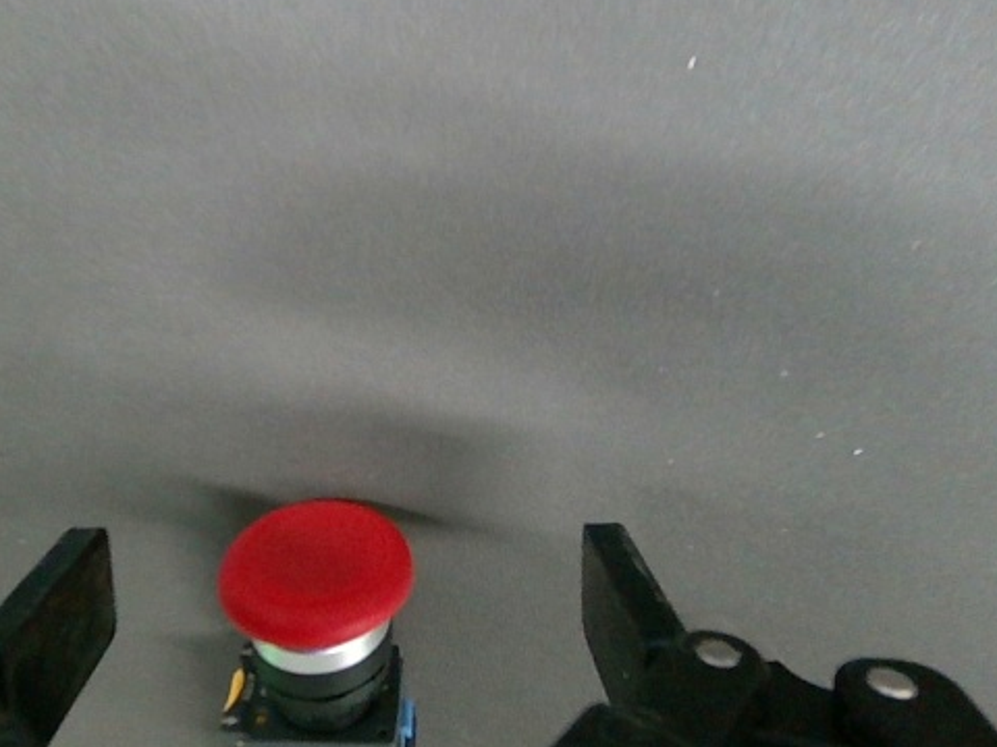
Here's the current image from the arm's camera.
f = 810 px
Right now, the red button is 1 cm from the gripper tips.
